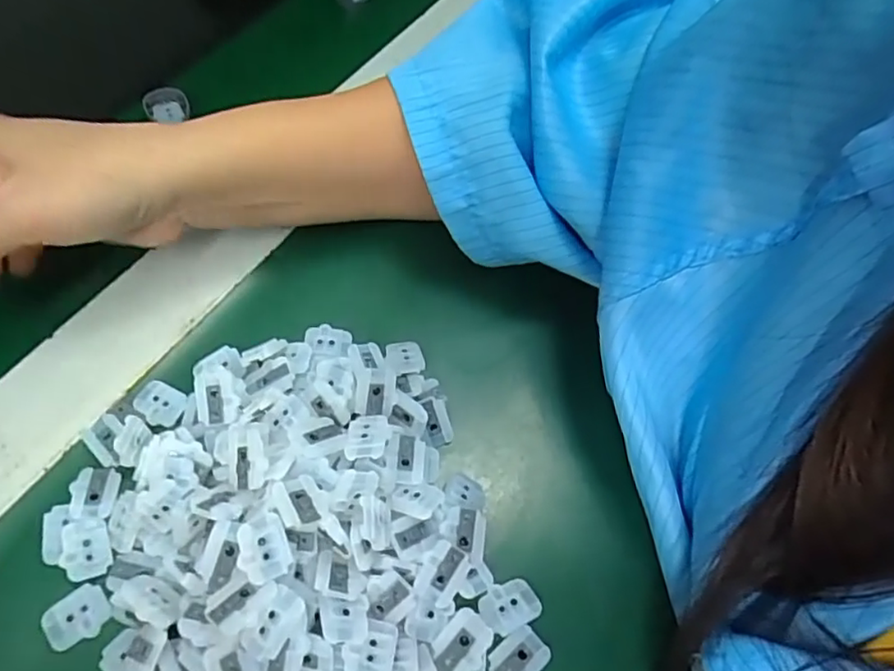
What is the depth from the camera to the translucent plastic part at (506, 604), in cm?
22.9
